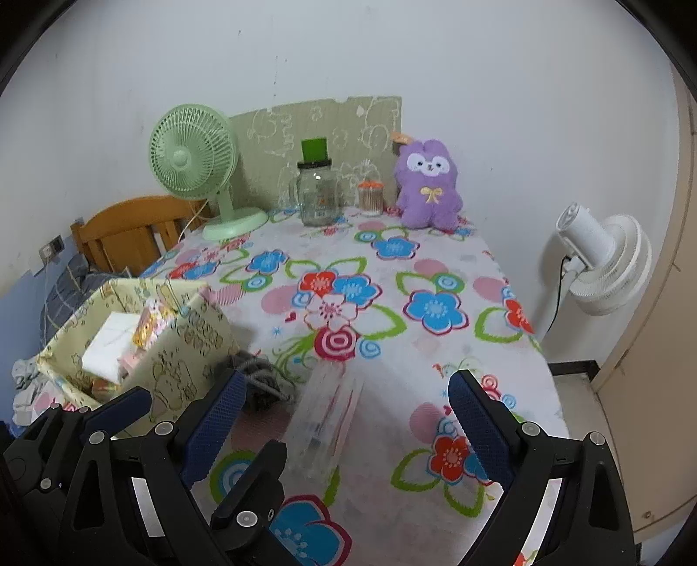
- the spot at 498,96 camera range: 16.5 in
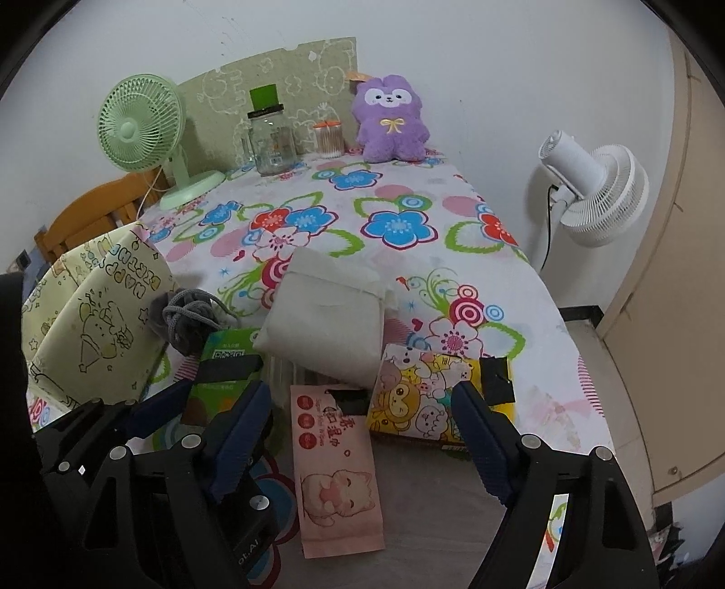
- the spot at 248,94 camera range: 18.3 in
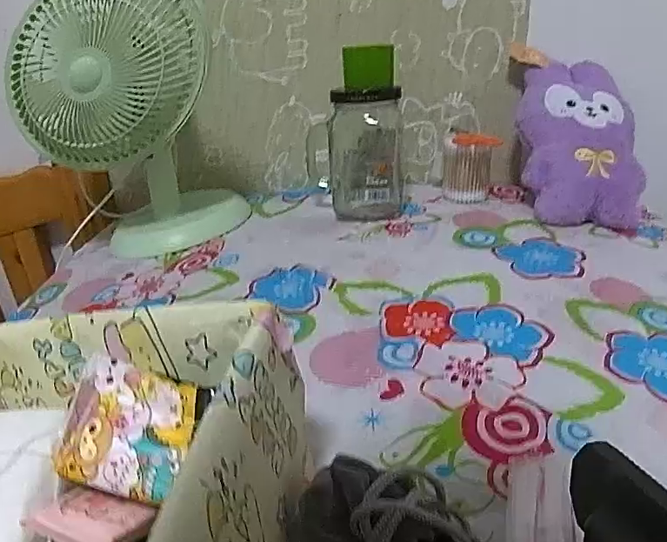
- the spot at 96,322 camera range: 8.7 in
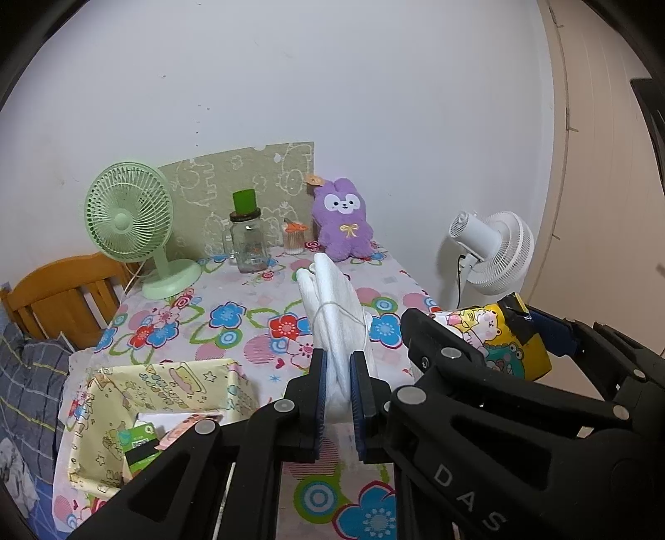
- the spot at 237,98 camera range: 18.4 in
